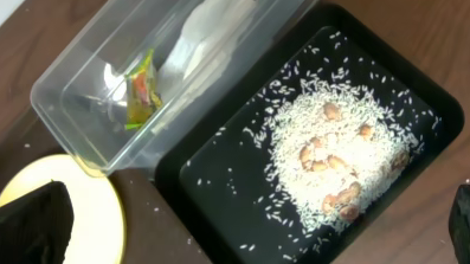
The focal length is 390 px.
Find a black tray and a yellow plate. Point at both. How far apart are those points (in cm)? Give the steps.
Black tray: pixel (216, 156), depth: about 42.9 cm
Yellow plate: pixel (97, 237), depth: about 43.7 cm
Offset across the image: about 16.6 cm
Depth offset = 43.7 - 42.9 = 0.8 cm
Straight-line distance = sqrt(offset across the image^2 + depth offset^2) = sqrt(16.6^2 + 0.8^2) = 16.6 cm
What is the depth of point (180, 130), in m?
0.414
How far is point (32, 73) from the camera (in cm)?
52.7
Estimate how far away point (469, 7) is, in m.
0.407
